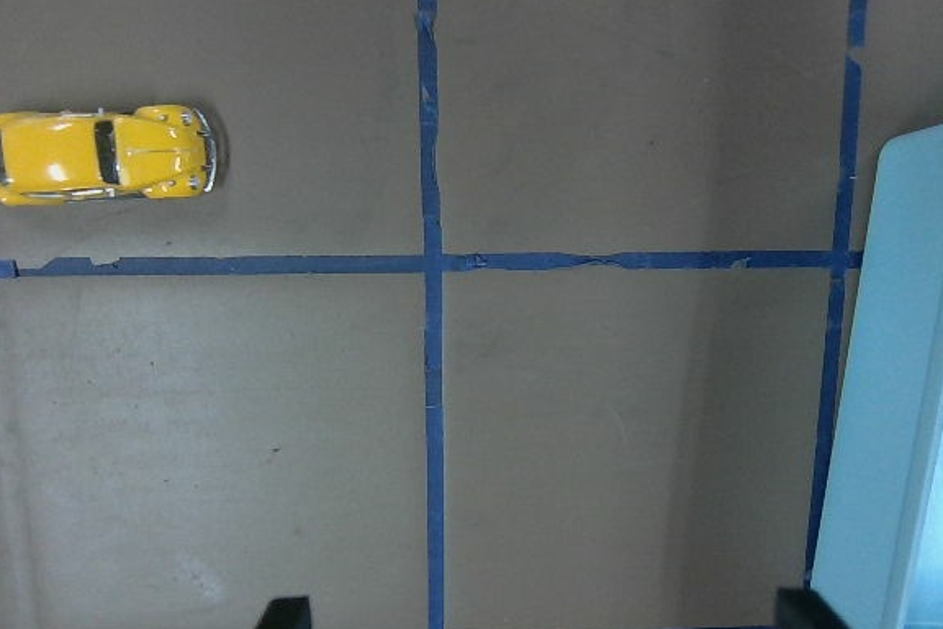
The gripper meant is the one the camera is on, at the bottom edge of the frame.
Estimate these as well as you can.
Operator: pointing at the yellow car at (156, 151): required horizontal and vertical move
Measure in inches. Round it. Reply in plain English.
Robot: To center the yellow car at (156, 151) on the tool axis, the gripper moves 7 inches to the left and 5 inches up.
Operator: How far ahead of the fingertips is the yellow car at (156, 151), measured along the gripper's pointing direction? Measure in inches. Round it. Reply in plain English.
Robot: The approach depth from the fingertips to the yellow car at (156, 151) is about 10 inches.
